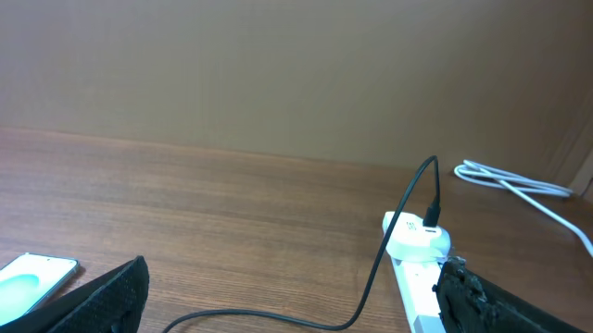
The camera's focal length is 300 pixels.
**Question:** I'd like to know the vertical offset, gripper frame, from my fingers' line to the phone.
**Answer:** 15.3 centimetres down in the wrist view.

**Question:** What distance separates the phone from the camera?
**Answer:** The camera is 29.8 centimetres from the phone.

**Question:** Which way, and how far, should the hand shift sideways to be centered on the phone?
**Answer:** 26.1 centimetres left to line up with the phone.

